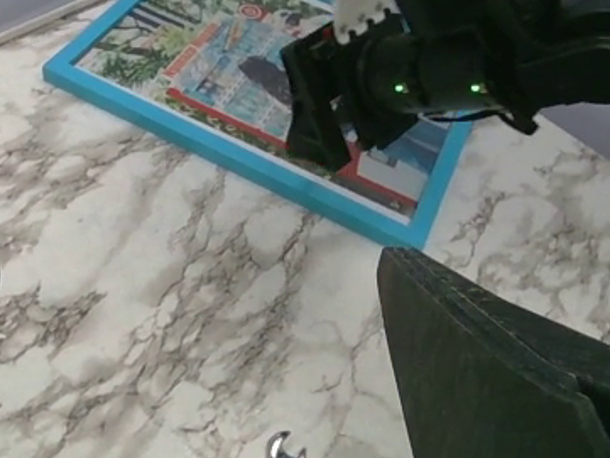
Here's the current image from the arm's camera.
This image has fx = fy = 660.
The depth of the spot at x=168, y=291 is 57.6 cm.
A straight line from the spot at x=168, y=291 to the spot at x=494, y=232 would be 34.1 cm long.
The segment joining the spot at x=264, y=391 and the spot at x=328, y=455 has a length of 6.9 cm.
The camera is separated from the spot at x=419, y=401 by 12.8 cm.
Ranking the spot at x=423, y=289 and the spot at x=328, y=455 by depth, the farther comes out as the spot at x=328, y=455.
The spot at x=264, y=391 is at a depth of 54.6 cm.
